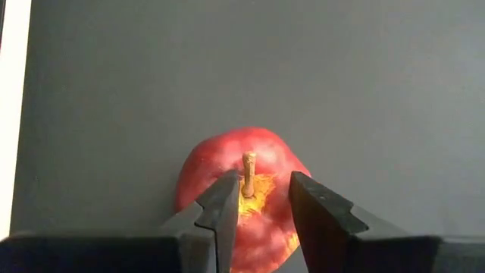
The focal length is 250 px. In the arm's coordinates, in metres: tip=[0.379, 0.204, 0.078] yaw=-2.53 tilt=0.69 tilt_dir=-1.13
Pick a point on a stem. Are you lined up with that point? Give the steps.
Stem: at (248, 174)
Where the gripper would land if lowered vertically: (268, 179)
Offset right in the picture ≈ -0.009 m
Offset up in the picture ≈ 0.001 m
Picture right, in the arm's axes = (cos(yaw), sin(yaw)) = (cos(-2.53), sin(-2.53)) = (-0.819, -0.574)
Picture up, in the arm's axes = (-sin(yaw), cos(yaw)) = (0.574, -0.819)
Move = offset right × picture right + offset up × picture up = -0.009 × (-0.819, -0.574) + 0.001 × (0.574, -0.819) = (0.008, 0.004) m
New position = tip + move = (0.379, 0.204) + (0.008, 0.004) = (0.387, 0.208) m
Distance to move = √(0.008² + 0.004²) = 0.009 m
Lined up (within 0.02 m)? 0.009 < 0.02, so yes
